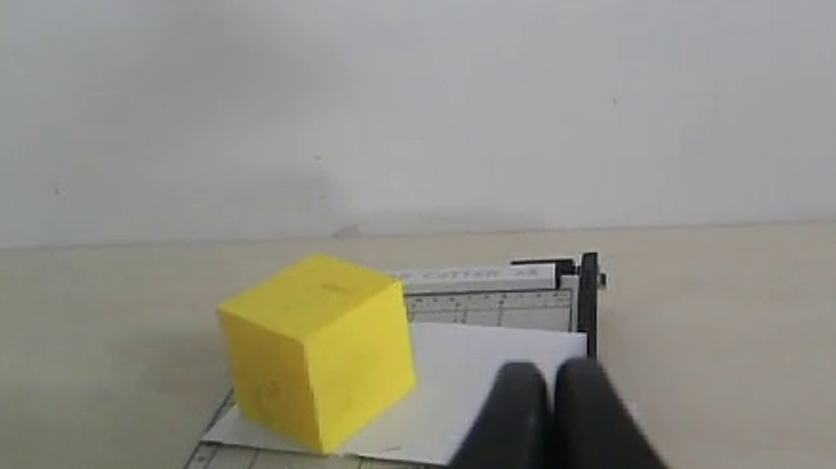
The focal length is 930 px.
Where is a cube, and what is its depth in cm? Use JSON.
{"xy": [318, 335], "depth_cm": 40.5}
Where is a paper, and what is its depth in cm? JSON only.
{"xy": [456, 357], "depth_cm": 48.5}
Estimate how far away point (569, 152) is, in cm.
68.0
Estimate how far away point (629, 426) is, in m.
0.10
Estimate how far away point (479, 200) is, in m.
0.70
